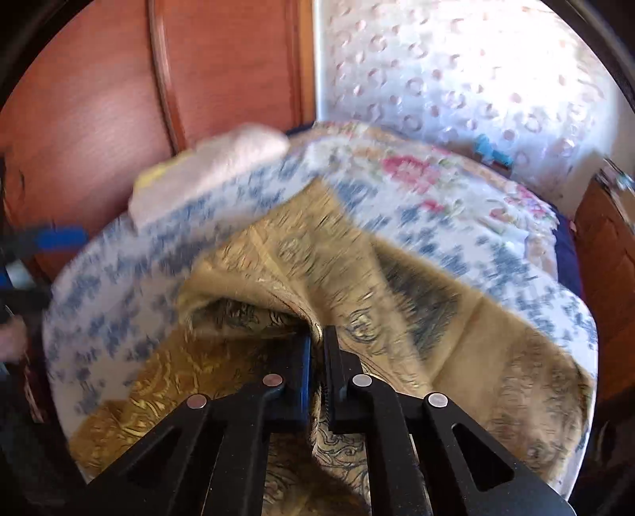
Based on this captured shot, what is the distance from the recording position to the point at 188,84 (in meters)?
0.569

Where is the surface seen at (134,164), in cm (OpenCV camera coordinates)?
(-61.2, -35.4, 59.9)

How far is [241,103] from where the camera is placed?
0.804 metres

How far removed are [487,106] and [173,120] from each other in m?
1.865

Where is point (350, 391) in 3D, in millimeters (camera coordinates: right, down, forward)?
(10, 37, 69)

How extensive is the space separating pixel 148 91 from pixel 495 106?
196.2cm

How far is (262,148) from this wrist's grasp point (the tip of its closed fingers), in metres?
0.324

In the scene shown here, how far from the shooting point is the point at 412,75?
1276 mm

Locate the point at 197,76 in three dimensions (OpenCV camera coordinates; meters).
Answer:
(-0.417, -0.672, 0.575)

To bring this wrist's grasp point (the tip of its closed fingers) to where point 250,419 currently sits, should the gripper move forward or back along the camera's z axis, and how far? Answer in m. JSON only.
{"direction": "back", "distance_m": 0.075}

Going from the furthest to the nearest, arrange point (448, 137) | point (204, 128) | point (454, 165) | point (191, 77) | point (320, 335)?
point (448, 137)
point (454, 165)
point (204, 128)
point (191, 77)
point (320, 335)

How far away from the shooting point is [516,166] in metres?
1.195

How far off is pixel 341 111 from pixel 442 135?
88.8 cm

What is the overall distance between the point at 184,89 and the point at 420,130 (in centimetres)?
164.7

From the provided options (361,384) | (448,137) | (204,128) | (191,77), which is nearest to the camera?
(361,384)

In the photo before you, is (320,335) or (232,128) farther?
(232,128)

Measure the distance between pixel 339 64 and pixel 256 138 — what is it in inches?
74.94

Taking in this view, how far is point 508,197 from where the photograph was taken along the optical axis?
0.735 m

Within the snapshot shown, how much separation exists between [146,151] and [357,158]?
766 mm

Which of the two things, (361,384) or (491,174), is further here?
(491,174)

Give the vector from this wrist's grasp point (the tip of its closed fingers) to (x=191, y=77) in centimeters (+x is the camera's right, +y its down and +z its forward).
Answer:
(-43.1, -69.5, 43.3)

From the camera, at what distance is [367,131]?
107.4cm

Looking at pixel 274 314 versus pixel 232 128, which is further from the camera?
pixel 232 128

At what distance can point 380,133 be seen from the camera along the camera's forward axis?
1.072 metres

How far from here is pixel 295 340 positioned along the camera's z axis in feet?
0.313

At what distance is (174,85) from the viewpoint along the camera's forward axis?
1.741 ft

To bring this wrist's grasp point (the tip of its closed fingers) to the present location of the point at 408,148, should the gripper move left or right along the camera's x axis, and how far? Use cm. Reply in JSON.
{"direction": "right", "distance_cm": 41.2}
